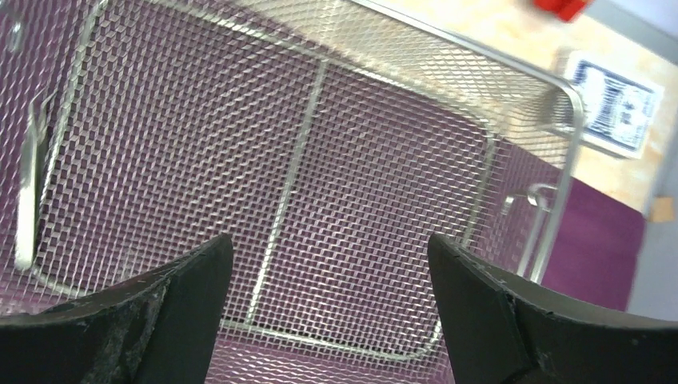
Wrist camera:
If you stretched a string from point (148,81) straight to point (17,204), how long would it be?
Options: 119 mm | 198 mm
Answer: 119 mm
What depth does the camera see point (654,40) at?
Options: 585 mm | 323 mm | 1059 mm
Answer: 323 mm
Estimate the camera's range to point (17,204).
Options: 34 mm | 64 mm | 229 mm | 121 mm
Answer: 229 mm
